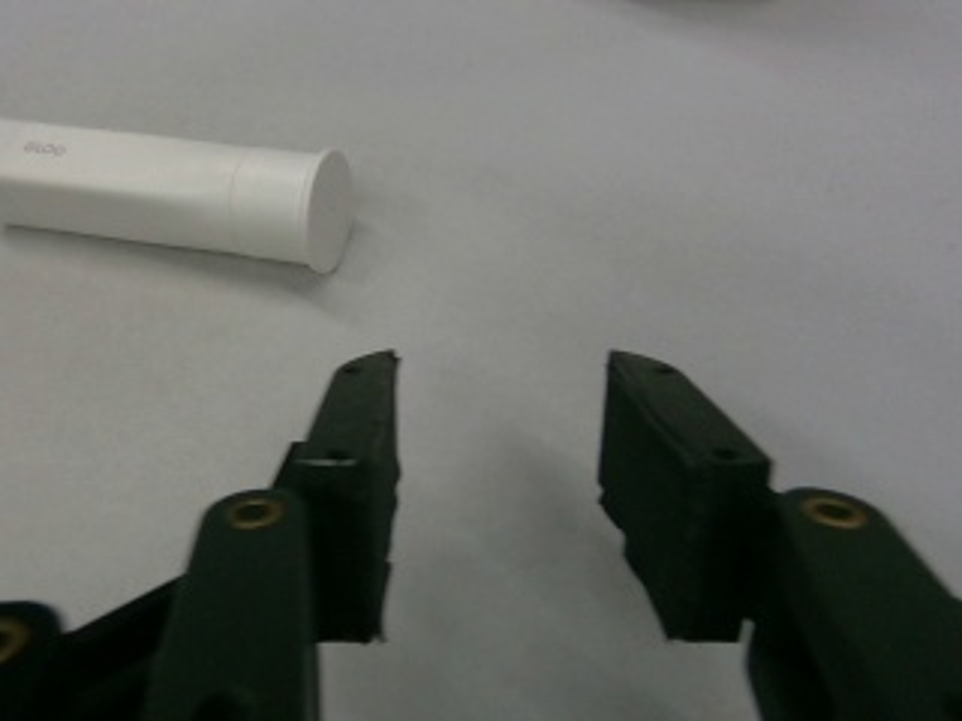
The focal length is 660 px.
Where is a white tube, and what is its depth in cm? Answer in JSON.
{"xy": [157, 190], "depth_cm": 14.2}
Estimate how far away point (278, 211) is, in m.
0.138
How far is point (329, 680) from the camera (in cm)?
10.7
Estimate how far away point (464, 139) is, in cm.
17.1
